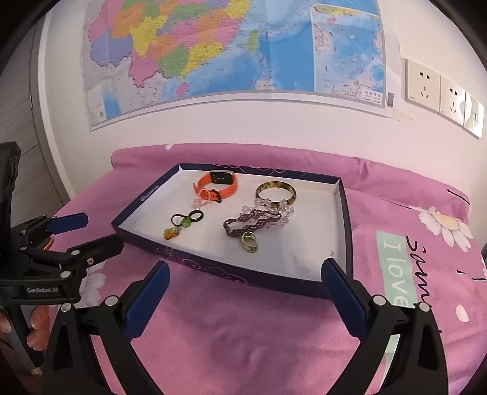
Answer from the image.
**Tell me if the orange watch would slide into a 1.3 in opening without touching the sides.**
No

